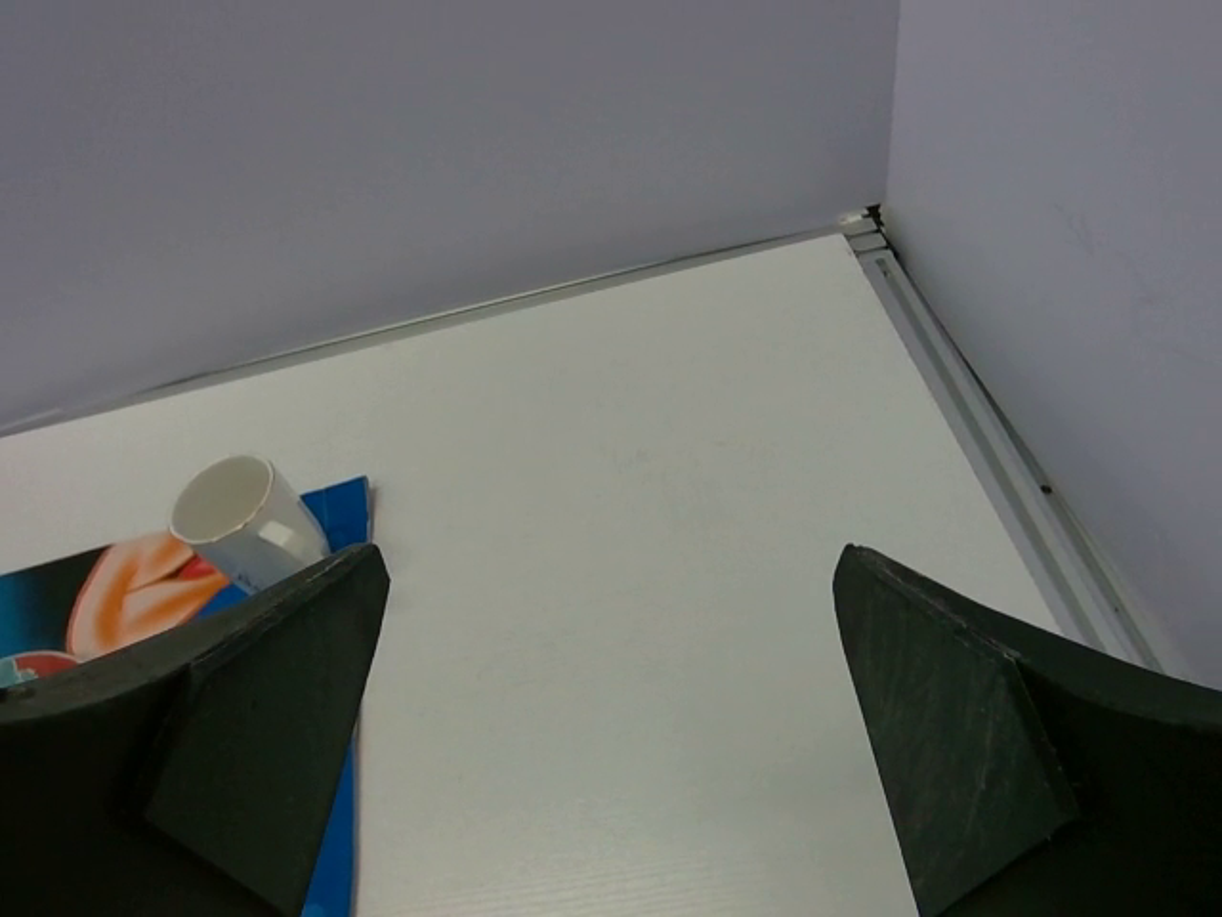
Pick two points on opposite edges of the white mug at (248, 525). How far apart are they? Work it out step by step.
True size: about 7.6 cm
Opposite edges: (206, 560), (292, 490)
Size in pixels = sqrt((292 - 206)^2 + (560 - 490)^2) = 111 px
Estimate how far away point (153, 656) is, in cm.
9.0
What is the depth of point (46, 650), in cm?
63.8
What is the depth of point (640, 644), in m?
0.525
